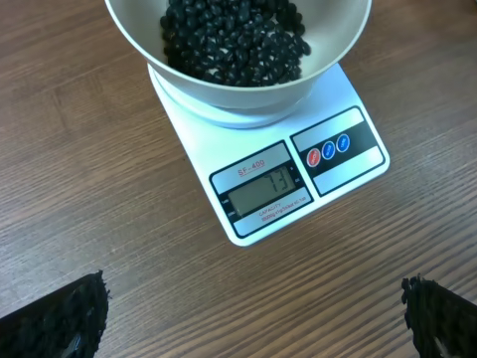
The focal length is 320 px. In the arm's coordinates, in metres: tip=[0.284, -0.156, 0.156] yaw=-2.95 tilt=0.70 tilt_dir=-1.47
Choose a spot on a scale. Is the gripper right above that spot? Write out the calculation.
Scale: pixel (281, 167)
Spot straight below the gripper: (245, 271)
Offset right in the picture: about 0.026 m
Offset up in the picture: about 0.081 m
Picture right, in the arm's axes = (cos(yaw), sin(yaw)) = (cos(-2.95), sin(-2.95)) = (-0.982, -0.190)
Picture up, in the arm's axes = (-sin(yaw), cos(yaw)) = (0.190, -0.982)
Move = offset right * picture right + offset up * picture up = 0.026 * (-0.982, -0.190) + 0.081 * (0.190, -0.982) = (-0.010, -0.084) m
Goal = tip + move = (0.284, -0.156) + (-0.010, -0.084) = (0.274, -0.240) m
Length of the move = sqrt((-0.010)^2 + (-0.084)^2) = 0.085 m
Lined up (within 0.02 m)? 0.085 >= 0.02, so no
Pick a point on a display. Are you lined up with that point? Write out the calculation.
Display: pixel (261, 190)
Spot straight below the gripper: (245, 271)
Offset right in the picture: about 0.011 m
Offset up in the picture: about 0.062 m
Picture right, in the arm's axes = (cos(yaw), sin(yaw)) = (cos(-2.95), sin(-2.95)) = (-0.982, -0.190)
Picture up, in the arm's axes = (-sin(yaw), cos(yaw)) = (0.190, -0.982)
Move = offset right * picture right + offset up * picture up = 0.011 * (-0.982, -0.190) + 0.062 * (0.190, -0.982) = (0.001, -0.063) m
Goal = tip + move = (0.284, -0.156) + (0.001, -0.063) = (0.285, -0.219) m
Length of the move = sqrt(0.001^2 + (-0.063)^2) = 0.063 m
Lined up (within 0.02 m)? 0.063 >= 0.02, so no
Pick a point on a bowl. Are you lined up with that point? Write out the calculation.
Bowl: pixel (335, 18)
Spot straight below the gripper: (245, 271)
Offset right in the picture: about 0.060 m
Offset up in the picture: about 0.185 m
Picture right, in the arm's axes = (cos(yaw), sin(yaw)) = (cos(-2.95), sin(-2.95)) = (-0.982, -0.190)
Picture up, in the arm's axes = (-sin(yaw), cos(yaw)) = (0.190, -0.982)
Move = offset right * picture right + offset up * picture up = 0.060 * (-0.982, -0.190) + 0.185 * (0.190, -0.982) = (-0.024, -0.193) m
Goal = tip + move = (0.284, -0.156) + (-0.024, -0.193) = (0.260, -0.349) m
Length of the move = sqrt((-0.024)^2 + (-0.193)^2) = 0.194 m
Lined up (within 0.02 m)? 0.194 >= 0.02, so no
